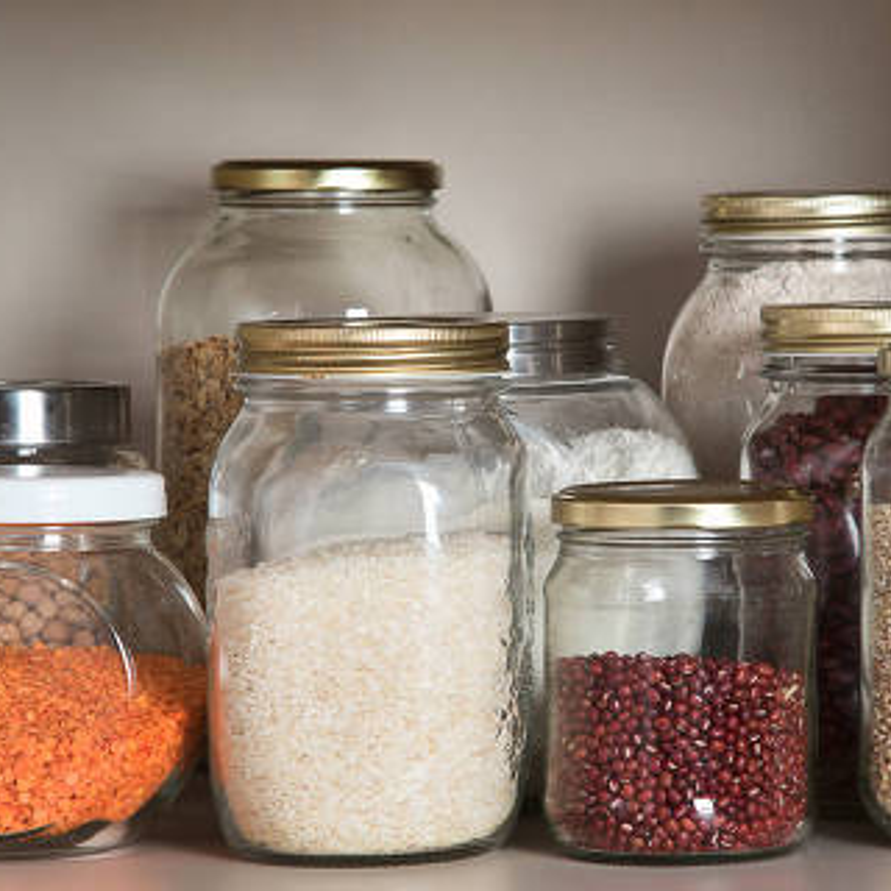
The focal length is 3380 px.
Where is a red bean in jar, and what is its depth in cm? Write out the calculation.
Location: (828, 474)
Opposite edges: (822, 808), (845, 307)
Size in the image = sqrt((845 - 822)**2 + (808 - 307)**2) = 502 px
Real size ~ 16.6 cm
Distance from the camera = focal length * real size / size in the image = 3380 * 16.6 / 502 = 111.8 cm
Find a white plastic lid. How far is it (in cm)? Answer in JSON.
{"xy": [26, 497], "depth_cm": 107.2}
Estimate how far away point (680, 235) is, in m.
1.317
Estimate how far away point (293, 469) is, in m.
1.071
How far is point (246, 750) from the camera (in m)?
1.058
